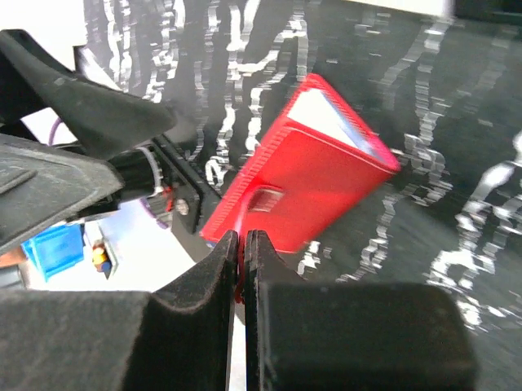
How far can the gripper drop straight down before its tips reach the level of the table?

The tips are 4in up.

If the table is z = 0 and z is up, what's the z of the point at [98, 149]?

It's 4in up.

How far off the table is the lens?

It's 7in up.

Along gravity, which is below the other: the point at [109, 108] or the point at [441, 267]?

It's the point at [441, 267].

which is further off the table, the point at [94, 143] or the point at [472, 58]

The point at [94, 143] is higher.

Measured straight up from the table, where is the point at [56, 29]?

It's 1in up.

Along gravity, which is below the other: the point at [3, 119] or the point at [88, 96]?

It's the point at [88, 96].

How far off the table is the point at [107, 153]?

It's 4in up.

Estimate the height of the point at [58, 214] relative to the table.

Its height is 6in.

